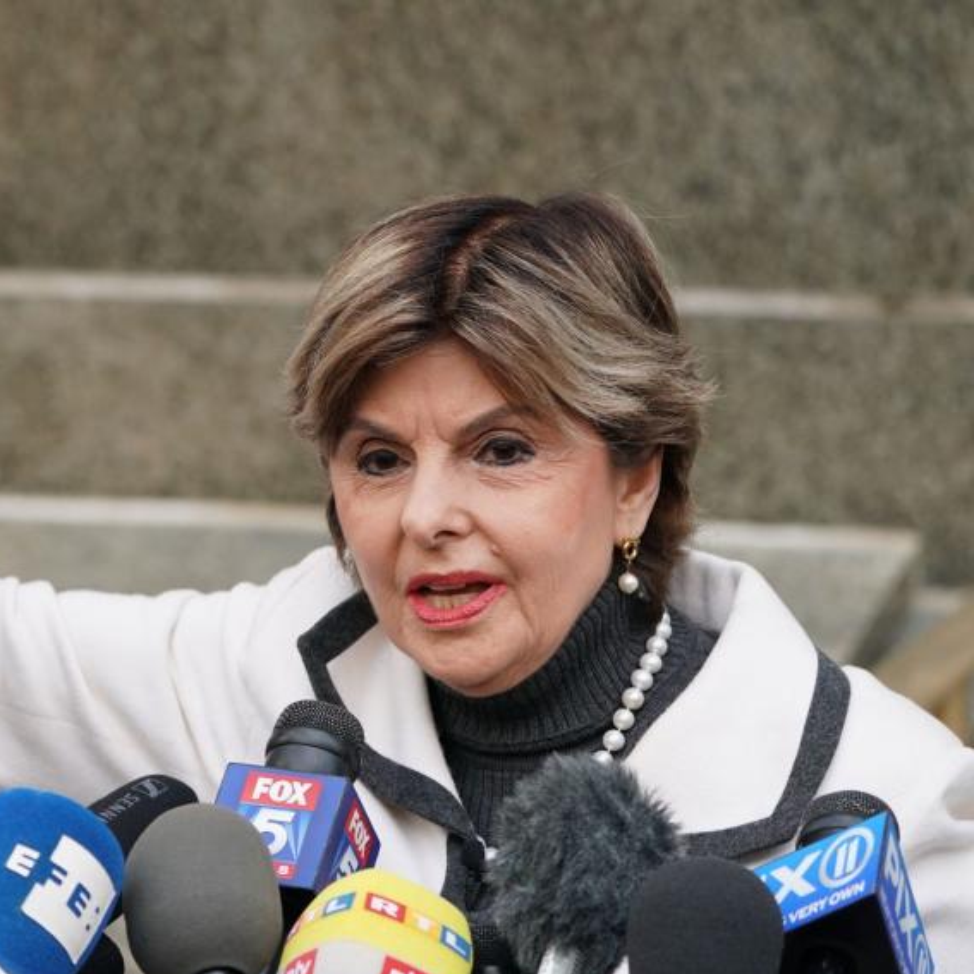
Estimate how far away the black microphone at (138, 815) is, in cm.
209.4
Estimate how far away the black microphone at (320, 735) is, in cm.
204.7
